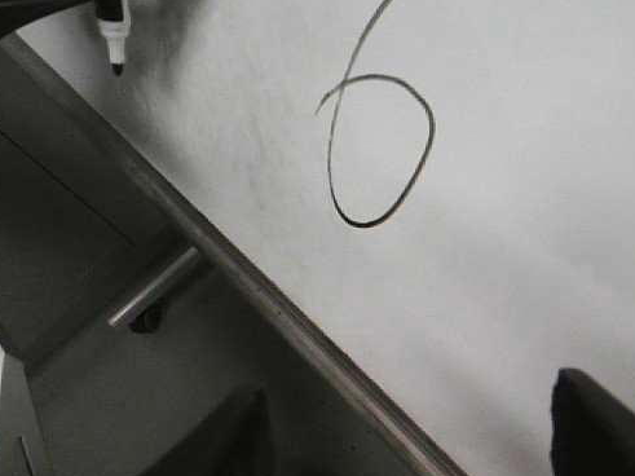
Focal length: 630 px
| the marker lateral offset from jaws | Left by 13.2 centimeters. |
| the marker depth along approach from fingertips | 21.2 centimeters. |
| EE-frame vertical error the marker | Up by 7.4 centimeters. |
